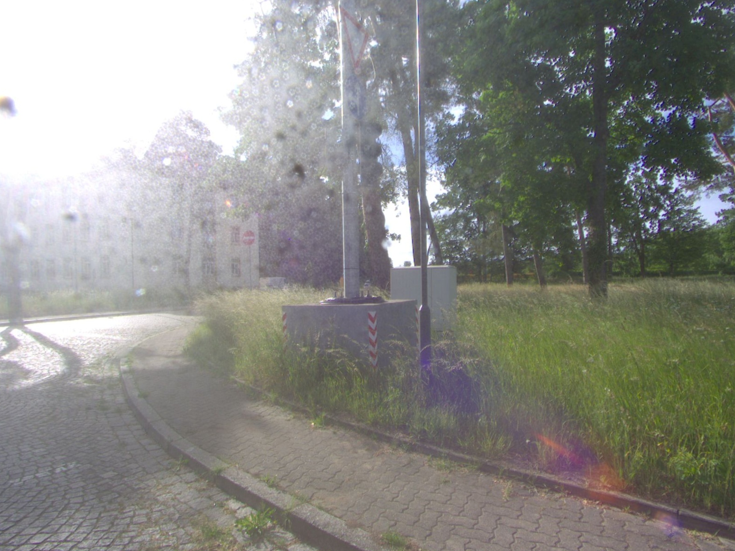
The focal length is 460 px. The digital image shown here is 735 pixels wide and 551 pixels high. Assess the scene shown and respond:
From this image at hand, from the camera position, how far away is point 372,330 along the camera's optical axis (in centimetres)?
549

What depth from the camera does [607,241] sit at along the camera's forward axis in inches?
627

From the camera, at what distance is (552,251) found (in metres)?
18.8

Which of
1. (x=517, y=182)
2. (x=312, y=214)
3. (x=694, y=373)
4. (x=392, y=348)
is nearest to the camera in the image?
(x=694, y=373)

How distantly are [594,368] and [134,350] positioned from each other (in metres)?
9.25

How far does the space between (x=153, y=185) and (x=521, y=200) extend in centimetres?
3615

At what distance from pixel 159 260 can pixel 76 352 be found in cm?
3475

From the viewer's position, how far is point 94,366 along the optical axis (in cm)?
889

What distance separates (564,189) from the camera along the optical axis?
15973 millimetres

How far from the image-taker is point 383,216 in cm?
1292

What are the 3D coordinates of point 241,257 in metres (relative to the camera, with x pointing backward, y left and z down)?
(-52.85, 14.85, -2.04)

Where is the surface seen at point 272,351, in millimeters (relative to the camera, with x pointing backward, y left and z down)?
(-5977, 1270, 966)

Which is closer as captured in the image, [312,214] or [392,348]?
[392,348]

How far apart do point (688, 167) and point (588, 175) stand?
3.02 metres

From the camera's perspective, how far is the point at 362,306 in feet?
18.6

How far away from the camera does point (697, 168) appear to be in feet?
50.4

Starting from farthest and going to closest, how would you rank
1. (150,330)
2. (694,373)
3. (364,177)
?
(150,330)
(364,177)
(694,373)

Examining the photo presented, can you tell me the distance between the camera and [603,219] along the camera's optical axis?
16.0 metres

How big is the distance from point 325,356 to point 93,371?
17.5ft

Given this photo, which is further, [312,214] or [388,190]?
[312,214]

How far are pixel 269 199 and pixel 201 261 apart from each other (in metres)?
31.5

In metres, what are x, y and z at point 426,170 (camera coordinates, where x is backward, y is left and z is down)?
(-4.53, -0.58, -0.99)

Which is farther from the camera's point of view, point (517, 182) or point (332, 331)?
point (517, 182)
